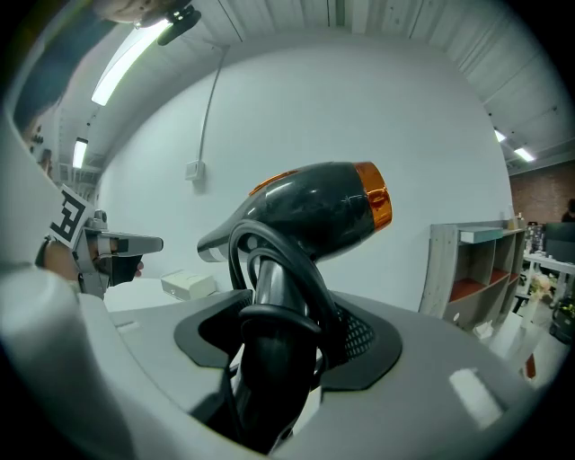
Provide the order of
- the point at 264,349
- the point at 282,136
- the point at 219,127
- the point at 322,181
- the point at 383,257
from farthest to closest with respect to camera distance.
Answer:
the point at 219,127 > the point at 282,136 > the point at 383,257 > the point at 322,181 > the point at 264,349

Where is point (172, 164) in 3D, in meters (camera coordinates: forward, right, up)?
(0.634, -0.702, 0.373)

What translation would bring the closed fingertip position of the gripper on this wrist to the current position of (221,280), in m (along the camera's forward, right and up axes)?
(0.460, -0.299, -0.199)

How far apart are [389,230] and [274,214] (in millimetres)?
493

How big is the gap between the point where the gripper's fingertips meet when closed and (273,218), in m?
0.06

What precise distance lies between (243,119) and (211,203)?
0.42 metres

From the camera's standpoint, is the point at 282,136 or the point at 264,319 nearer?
the point at 264,319

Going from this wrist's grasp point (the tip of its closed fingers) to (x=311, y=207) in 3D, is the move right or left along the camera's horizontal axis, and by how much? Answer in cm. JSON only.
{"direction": "right", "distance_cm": 2.3}

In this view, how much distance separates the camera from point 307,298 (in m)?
0.08

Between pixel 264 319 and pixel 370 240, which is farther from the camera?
pixel 370 240

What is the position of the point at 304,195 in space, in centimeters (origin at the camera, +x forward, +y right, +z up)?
(9.4, 1.2, 2.2)

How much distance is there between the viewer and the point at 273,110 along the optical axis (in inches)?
19.42

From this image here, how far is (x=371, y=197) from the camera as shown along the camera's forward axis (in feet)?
0.29

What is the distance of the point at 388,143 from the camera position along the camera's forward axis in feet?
1.33

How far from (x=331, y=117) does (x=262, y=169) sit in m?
0.35

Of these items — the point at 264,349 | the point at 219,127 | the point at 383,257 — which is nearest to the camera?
the point at 264,349

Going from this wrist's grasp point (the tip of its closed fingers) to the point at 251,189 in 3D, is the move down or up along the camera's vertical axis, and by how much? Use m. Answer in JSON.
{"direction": "up", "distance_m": 0.202}

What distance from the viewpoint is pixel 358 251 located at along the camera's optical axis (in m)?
0.44

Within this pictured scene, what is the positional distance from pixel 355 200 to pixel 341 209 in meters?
0.01

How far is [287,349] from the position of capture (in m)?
0.07

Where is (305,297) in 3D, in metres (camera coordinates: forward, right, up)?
(0.084, 0.012, -0.048)

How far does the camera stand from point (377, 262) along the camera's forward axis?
429mm

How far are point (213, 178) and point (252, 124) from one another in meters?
0.30

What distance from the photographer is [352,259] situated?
1.471 ft

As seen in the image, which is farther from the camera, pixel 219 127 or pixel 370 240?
pixel 219 127

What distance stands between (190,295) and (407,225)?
0.86m

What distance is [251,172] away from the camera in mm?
520
